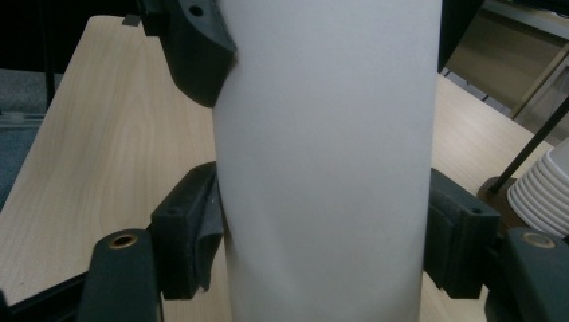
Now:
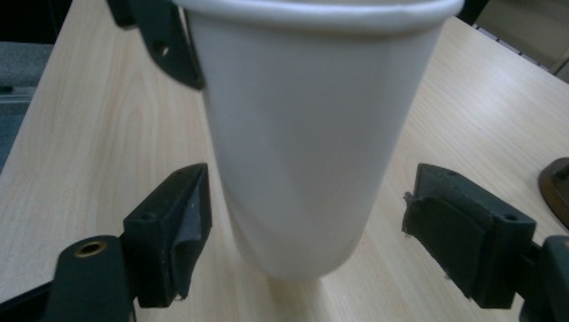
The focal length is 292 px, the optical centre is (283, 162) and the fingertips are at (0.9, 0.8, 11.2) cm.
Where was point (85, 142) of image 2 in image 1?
[90, 154]
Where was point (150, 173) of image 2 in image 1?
[147, 183]
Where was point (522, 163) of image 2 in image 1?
[465, 180]
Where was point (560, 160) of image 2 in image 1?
[494, 178]
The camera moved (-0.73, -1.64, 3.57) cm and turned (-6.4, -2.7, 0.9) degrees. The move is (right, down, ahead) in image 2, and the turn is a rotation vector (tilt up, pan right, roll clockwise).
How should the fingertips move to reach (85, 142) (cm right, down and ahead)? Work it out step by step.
Same point in image 1: (90, 154)
Lens distortion: small
Without the rotation = (90, 154) rotated by (6.4, 2.7, -0.9) degrees = (107, 125)
Shift in x = 107 - 85 = 22 px
Pixels from centre = 107 - 283 = -176 px
Depth = (focal length * move right - pixels from centre * move ahead) / shift = (292 * (-0.73) - (-176) * 3.57) / 22 = (-213.16 - (-628.32)) / 22 = 415.16 / 22 = 18.9 cm
Right of the camera = (x - centre x) * depth / focal length = (85 - 283) * 18.9 / 292 = -12.8 cm
Down from the camera = (y - centre y) * depth / focal length = (142 - 162) * 18.9 / 292 = -1.3 cm
From the fingertips = (right, down, depth) - fingertips = (-12.8, -1.3, 18.9) - (0.9, 0.8, 11.2) = (-13.7, -2.1, 7.7) cm
If I closed now, would that point be between the fingertips? no
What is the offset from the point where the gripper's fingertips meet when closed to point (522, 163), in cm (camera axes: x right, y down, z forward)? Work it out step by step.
Same point in image 1: (465, 180)
Lens distortion: small
Without the rotation = (465, 180) rotated by (6.4, 2.7, -0.9) degrees = (485, 144)
Shift in x = 485 - 522 = -37 px
Pixels from centre = 485 - 283 = 202 px
Depth = (focal length * move right - pixels from centre * move ahead) / shift = (292 * (-0.73) - 202 * 3.57) / (-37) = (-213.16 - 721.14) / (-37) = -934.3 / (-37) = 25.3 cm
Right of the camera ≈ 21.0 cm
Down from the camera ≈ 0.1 cm
From the fingertips = (right, down, depth) - fingertips = (21.0, 0.1, 25.3) - (0.9, 0.8, 11.2) = (20.1, -0.7, 14.1) cm
If I closed now, would that point be between the fingertips? no
